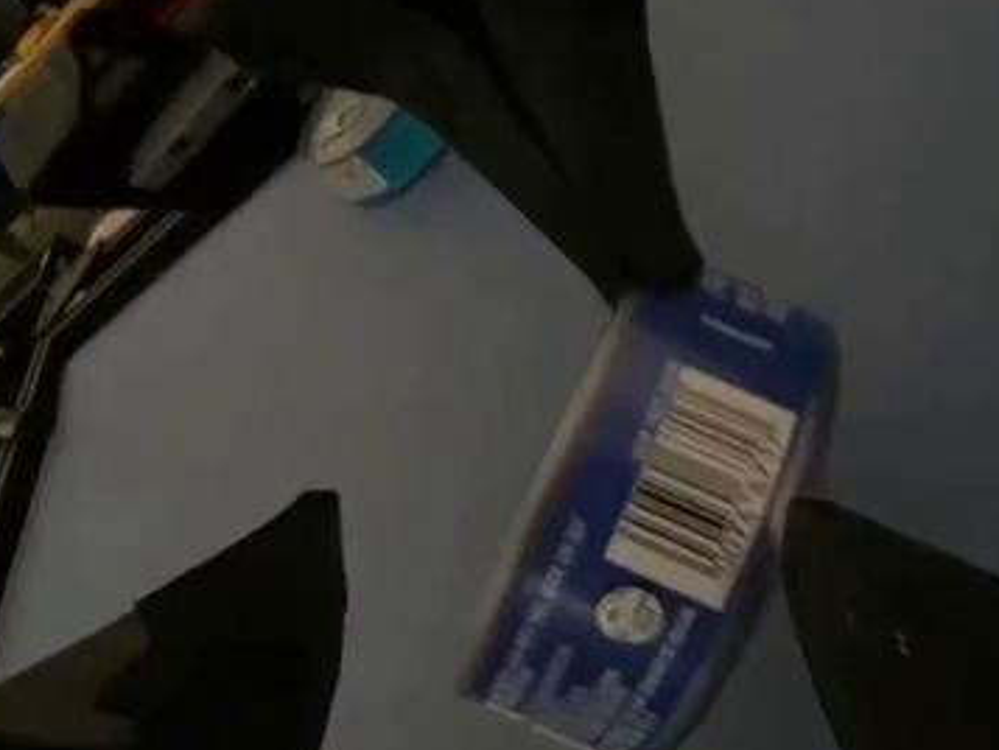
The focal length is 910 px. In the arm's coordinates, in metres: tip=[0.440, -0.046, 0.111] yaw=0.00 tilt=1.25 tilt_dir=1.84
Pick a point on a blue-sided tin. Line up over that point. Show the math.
Blue-sided tin: pixel (686, 443)
Going straight down, the gripper lands at: (680, 619)
Gap right in the picture ≈ 0.011 m
Gap up in the picture ≈ 0.019 m
Picture right, in the arm's axes = (cos(yaw), sin(yaw)) = (cos(0.00), sin(0.00)) = (1.000, 0.000)
Picture up, in the arm's axes = (-sin(yaw), cos(yaw)) = (0.000, 1.000)
Move = gap right · picture right + gap up · picture up = 0.011 · (1.000, 0.000) + 0.019 · (0.000, 1.000) = (0.011, 0.019) m
Goal = tip + move = (0.440, -0.046) + (0.011, 0.019) = (0.451, -0.027) m
Distance to move = √(0.011² + 0.019²) = 0.022 m
Already lined up (within 0.02 m)? 0.022 ≥ 0.02, so no
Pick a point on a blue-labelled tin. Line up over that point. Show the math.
Blue-labelled tin: pixel (370, 141)
Going straight down, the gripper lands at: (680, 619)
Gap right in the picture ≈ -0.123 m
Gap up in the picture ≈ 0.302 m
Picture right, in the arm's axes = (cos(yaw), sin(yaw)) = (cos(0.00), sin(0.00)) = (1.000, 0.000)
Picture up, in the arm's axes = (-sin(yaw), cos(yaw)) = (0.000, 1.000)
Move = gap right · picture right + gap up · picture up = -0.123 · (1.000, 0.000) + 0.302 · (0.000, 1.000) = (-0.123, 0.302) m
Goal = tip + move = (0.440, -0.046) + (-0.123, 0.302) = (0.317, 0.256) m
Distance to move = √((-0.123)² + 0.302²) = 0.326 m
Already lined up (within 0.02 m)? 0.326 ≥ 0.02, so no
